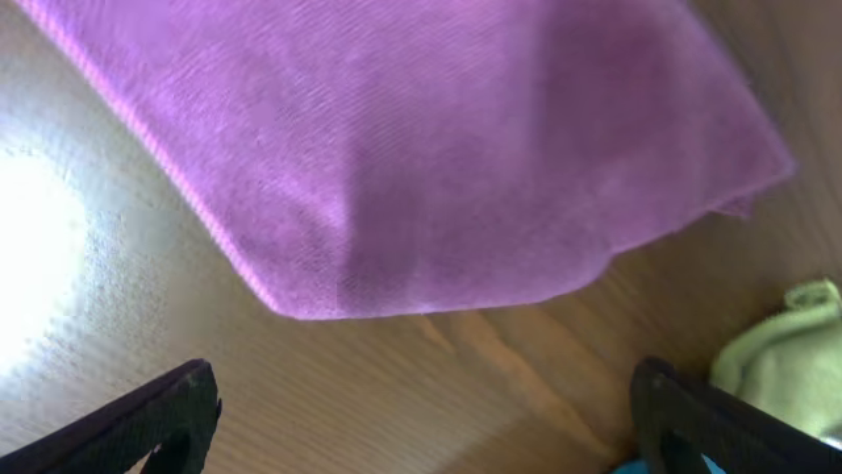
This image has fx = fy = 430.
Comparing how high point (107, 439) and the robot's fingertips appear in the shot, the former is lower.
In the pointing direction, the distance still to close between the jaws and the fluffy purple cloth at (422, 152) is 10.6 centimetres.
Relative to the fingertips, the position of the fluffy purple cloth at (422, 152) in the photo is higher.
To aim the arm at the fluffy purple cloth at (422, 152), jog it 0.2 centimetres right and 2.8 centimetres up.
